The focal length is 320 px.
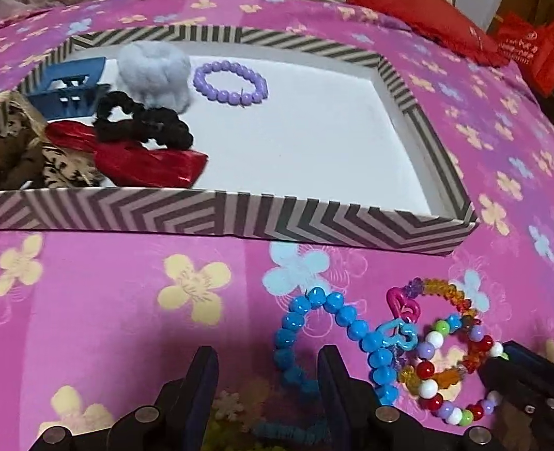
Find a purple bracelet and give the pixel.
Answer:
[231,84]

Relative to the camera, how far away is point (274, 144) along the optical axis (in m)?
0.220

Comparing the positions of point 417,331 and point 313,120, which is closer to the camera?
point 417,331

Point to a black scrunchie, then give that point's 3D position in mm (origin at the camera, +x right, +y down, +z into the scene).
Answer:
(145, 124), at (-77, -62, 171)

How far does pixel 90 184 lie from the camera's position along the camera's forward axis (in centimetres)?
15.4

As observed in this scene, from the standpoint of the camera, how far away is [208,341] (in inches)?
5.28

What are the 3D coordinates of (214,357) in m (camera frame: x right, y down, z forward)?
(-0.022, 0.046, 0.104)

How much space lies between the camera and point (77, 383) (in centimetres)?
11.0

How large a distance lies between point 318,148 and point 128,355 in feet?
0.594

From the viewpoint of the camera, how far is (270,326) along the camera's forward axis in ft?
0.471

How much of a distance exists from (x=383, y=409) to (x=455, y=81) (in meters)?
0.518

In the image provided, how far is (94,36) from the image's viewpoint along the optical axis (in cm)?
24.8

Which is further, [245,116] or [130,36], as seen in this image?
[130,36]

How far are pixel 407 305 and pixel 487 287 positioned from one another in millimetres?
77

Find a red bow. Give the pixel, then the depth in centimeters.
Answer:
[150, 163], 15.5 centimeters

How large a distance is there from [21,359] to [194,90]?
232 millimetres

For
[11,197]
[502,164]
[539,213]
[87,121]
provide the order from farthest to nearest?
[502,164], [539,213], [87,121], [11,197]

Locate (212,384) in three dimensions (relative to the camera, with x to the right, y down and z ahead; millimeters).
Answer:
(-22, 53, 95)

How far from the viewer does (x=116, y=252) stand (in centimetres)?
15.2

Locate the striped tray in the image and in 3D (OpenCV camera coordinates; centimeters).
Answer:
[217,220], at (-2.8, -0.3, 15.2)

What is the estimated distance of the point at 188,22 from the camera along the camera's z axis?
1.080 feet

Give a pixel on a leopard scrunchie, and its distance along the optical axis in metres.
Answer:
(69,169), 0.151 metres

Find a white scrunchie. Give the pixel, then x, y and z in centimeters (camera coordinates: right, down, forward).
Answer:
[155,75], at (-7.8, -10.3, 18.5)
